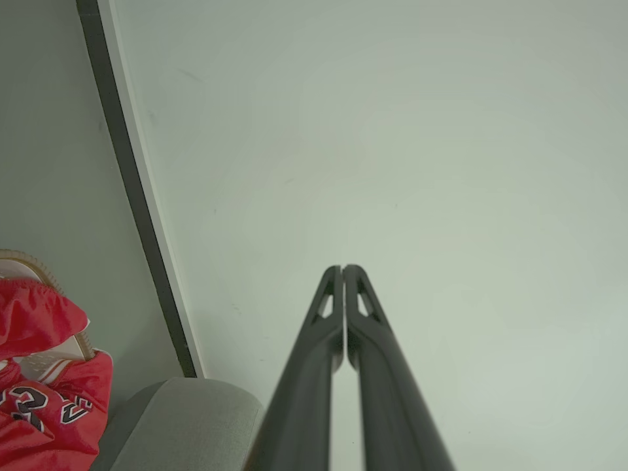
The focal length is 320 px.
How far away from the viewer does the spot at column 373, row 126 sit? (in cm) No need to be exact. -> Around 64 centimeters.
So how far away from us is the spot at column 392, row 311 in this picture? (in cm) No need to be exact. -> Around 83 centimeters.
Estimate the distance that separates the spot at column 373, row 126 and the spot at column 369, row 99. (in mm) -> Around 51 millimeters.
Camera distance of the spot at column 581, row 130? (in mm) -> Around 598 millimeters.
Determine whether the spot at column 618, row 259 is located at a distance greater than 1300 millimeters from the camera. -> No.
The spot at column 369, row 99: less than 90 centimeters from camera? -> Yes.
